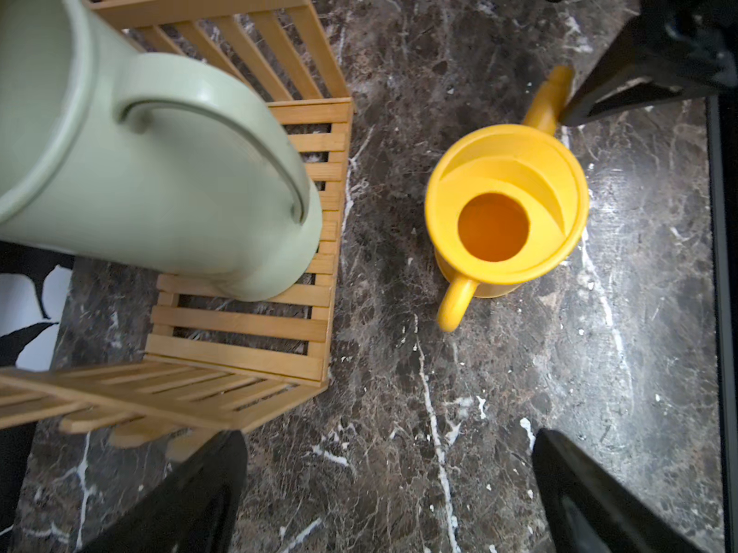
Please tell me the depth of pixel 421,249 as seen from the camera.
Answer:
Approximately 12.3 inches.
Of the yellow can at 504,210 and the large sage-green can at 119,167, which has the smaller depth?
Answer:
Going with the large sage-green can.
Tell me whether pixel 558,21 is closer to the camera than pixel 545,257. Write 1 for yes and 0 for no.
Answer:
0
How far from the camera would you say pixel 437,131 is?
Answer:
Pixel 437,131 sits about 12.8 inches away.
